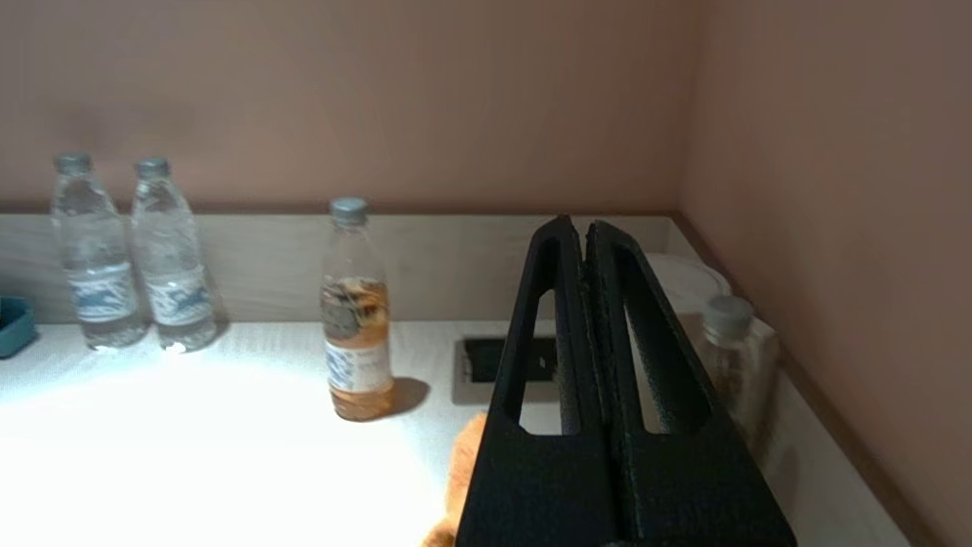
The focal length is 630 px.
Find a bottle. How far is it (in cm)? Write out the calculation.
Location: (90, 234)
Edges: (71, 154), (115, 347)
Span in the image = √((115 - 71)² + (347 - 154)²) = 198 px
Real span ≈ 23.2 cm
Distance from the camera = focal length × real span / span in the image = 630 × 23.2 / 198 = 73.8 cm
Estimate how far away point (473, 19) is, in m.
0.688
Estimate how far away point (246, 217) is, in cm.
75.9
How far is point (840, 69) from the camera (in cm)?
44.4
